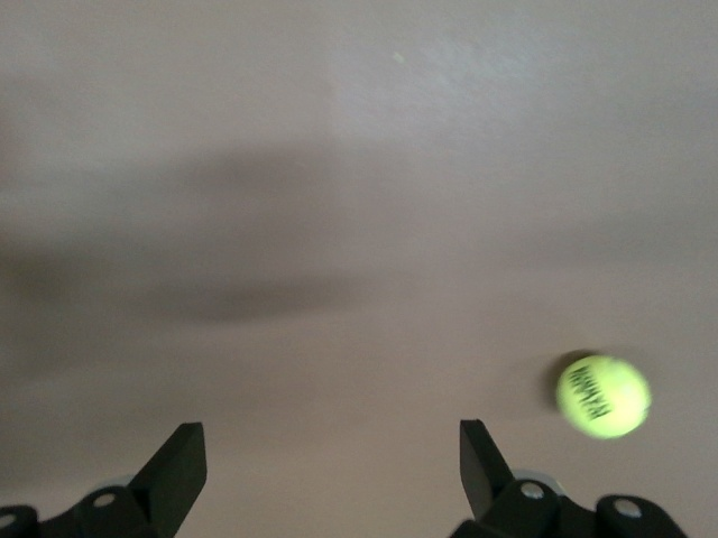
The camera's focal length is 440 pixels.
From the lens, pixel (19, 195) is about 34 cm away.
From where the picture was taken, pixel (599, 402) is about 36 cm away.
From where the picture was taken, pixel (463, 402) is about 42 cm away.
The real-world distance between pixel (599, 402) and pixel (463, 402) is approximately 12 cm.
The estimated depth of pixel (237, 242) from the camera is 36 cm.
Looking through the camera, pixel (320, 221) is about 36 cm away.
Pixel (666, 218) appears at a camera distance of 37 cm.
